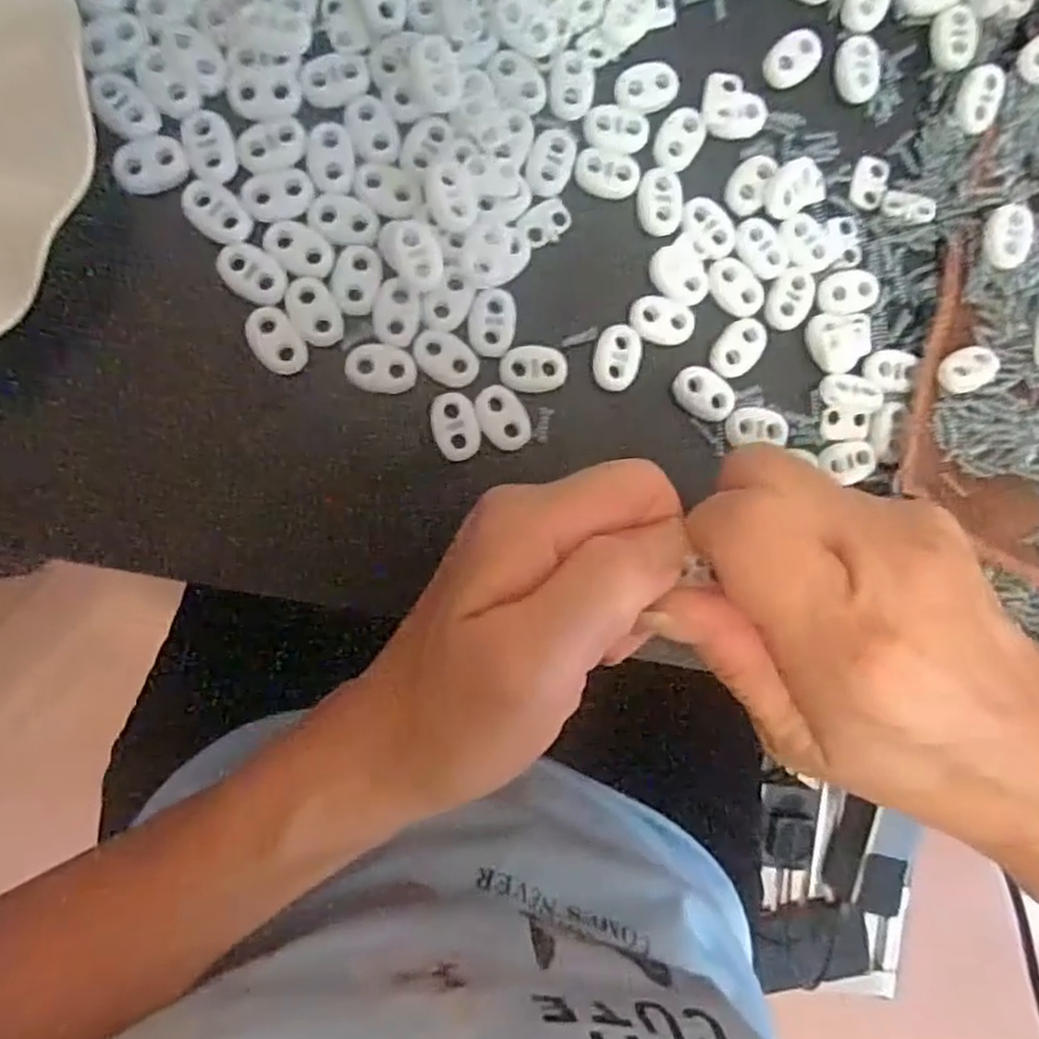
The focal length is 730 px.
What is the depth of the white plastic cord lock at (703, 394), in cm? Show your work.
Edge pixels: (676, 376), (731, 414)
Real size ≈ 2.3 cm
Size in the image = √((731 - 676)² + (414 - 376)²) = 67 px
Depth = focal length · real size / size in the image = 730 · 2.3 / 67 = 25.1 cm
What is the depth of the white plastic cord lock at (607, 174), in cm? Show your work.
Edge pixels: (573, 172), (640, 172)
Real size ≈ 2.3 cm
Size in the image = 640 - 573 = 67 px
Depth = focal length · real size / size in the image = 730 · 2.3 / 67 = 25.1 cm
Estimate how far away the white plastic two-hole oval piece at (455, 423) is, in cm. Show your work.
Edge pixels: (455, 392), (455, 462)
Real size ≈ 2.3 cm
Size in the image = 462 - 392 = 70 px
Depth = focal length · real size / size in the image = 730 · 2.3 / 70 = 24.0 cm
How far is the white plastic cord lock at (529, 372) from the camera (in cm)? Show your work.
Edge pixels: (499, 369), (568, 369)
Real size ≈ 2.3 cm
Size in the image = 568 - 499 = 69 px
Depth = focal length · real size / size in the image = 730 · 2.3 / 69 = 24.3 cm
